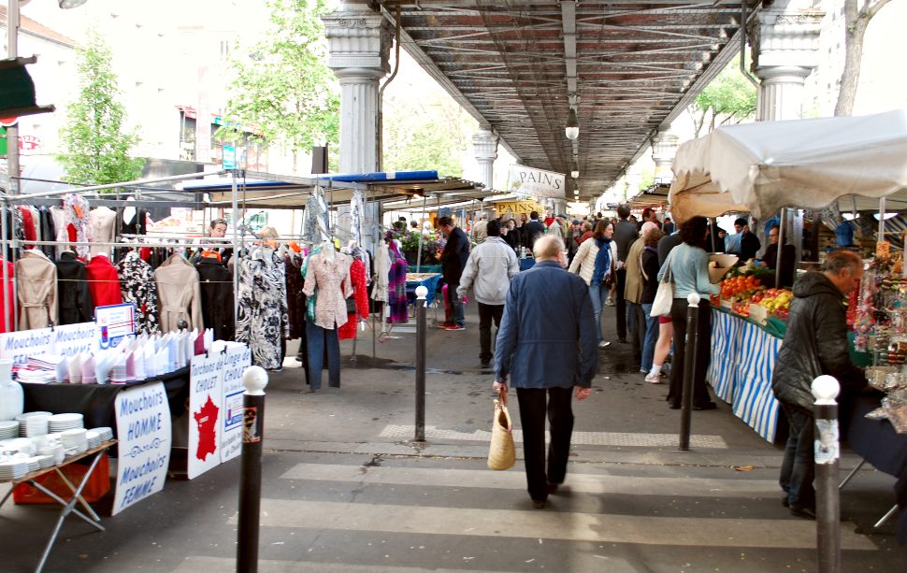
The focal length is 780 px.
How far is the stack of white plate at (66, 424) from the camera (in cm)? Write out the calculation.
Endpoints: (48, 424), (83, 419)
Real size: about 21.9 cm
Size in the image = sqrt((83 - 48)^2 + (424 - 419)^2) = 35 px
Distance = focal length * real size / size in the image = 780 * 21.9 / 35 = 488.1 cm
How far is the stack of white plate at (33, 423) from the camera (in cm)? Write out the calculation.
Endpoints: (18, 424), (48, 424)
Real size: about 18.6 cm
Size in the image = 48 - 18 = 30 px
Distance = focal length * real size / size in the image = 780 * 18.6 / 30 = 483.6 cm
